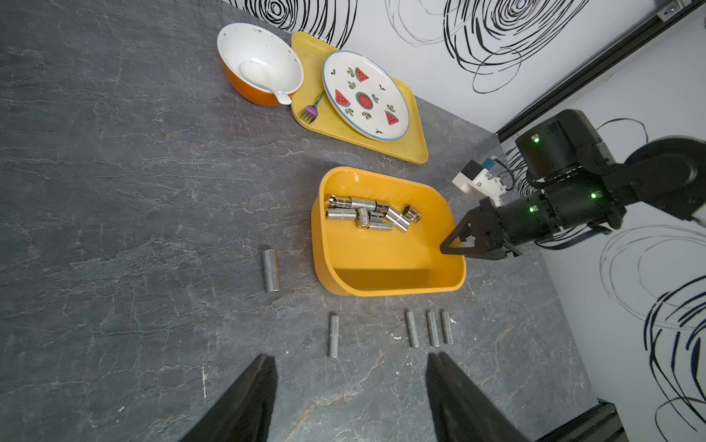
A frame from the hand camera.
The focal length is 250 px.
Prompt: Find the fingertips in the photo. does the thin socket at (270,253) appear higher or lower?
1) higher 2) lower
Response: 1

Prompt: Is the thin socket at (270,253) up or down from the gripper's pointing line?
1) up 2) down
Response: 2

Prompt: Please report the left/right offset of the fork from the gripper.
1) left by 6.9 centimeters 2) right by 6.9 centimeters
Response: 1

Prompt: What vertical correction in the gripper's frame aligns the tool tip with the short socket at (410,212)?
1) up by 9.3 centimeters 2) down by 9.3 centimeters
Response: 2

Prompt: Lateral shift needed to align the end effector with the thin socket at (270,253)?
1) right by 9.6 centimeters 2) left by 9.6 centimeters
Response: 2

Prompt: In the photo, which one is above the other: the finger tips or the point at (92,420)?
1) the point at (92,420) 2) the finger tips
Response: 2

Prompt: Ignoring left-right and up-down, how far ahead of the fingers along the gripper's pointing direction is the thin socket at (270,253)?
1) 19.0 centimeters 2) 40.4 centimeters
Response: 1

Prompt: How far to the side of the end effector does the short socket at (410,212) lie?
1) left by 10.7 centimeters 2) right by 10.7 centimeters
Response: 2

